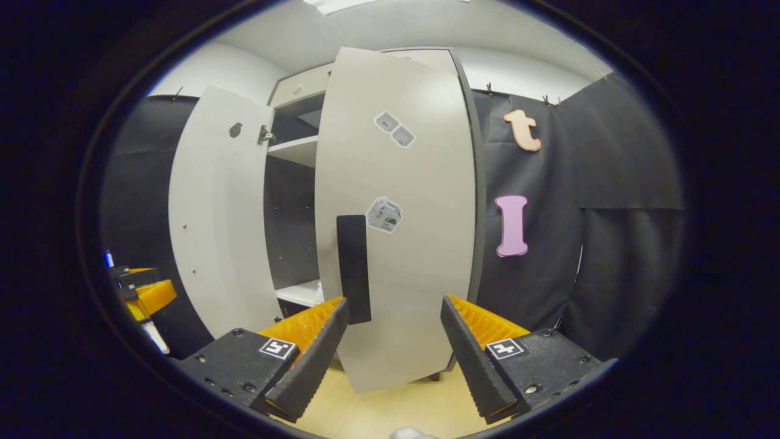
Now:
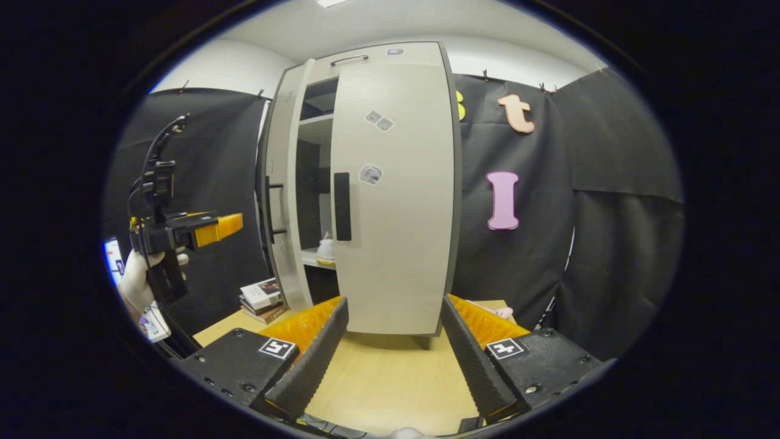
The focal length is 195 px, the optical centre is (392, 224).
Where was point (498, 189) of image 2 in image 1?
[507, 214]
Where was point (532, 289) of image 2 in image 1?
[540, 312]
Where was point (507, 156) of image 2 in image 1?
[515, 177]
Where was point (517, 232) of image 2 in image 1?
[526, 256]
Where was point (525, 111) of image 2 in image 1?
[531, 127]
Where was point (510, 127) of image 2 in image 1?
[518, 146]
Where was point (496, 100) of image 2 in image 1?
[502, 116]
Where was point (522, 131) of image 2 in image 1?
[529, 149]
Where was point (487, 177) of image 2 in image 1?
[496, 202]
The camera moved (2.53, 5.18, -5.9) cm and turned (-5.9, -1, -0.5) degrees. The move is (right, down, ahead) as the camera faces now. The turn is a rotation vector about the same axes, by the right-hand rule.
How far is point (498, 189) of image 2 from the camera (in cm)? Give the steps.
Match in image 1: (507, 214)
Lens distortion: too large to triangulate
Depth ≈ 74.2 cm
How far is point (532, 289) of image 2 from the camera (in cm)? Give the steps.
Match in image 1: (540, 312)
Lens distortion: too large to triangulate
Depth ≈ 76.7 cm
